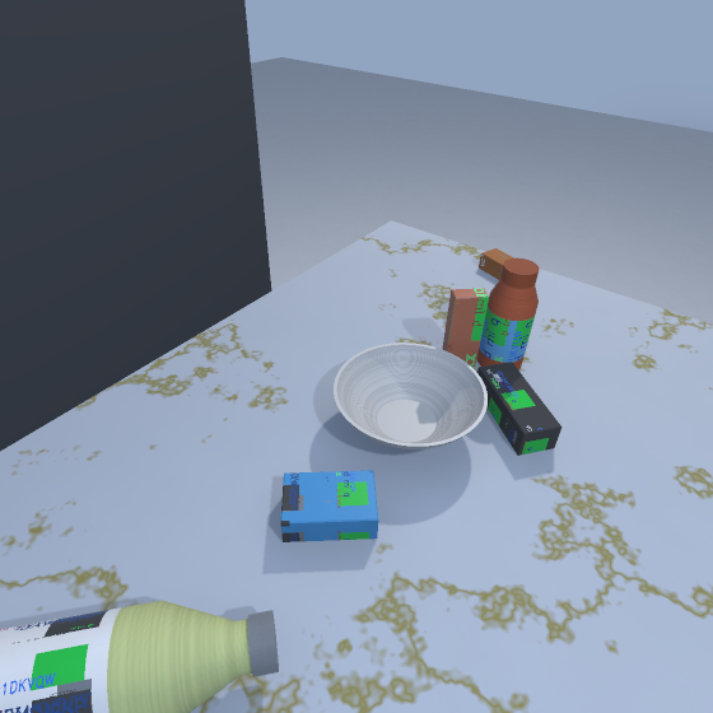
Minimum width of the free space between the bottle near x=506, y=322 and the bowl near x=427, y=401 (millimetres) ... 47
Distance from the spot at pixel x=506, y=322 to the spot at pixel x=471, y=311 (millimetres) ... 34
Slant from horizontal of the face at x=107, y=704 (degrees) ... 49
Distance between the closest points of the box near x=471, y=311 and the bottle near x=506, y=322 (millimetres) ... 8
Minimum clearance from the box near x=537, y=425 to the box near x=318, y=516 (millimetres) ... 122
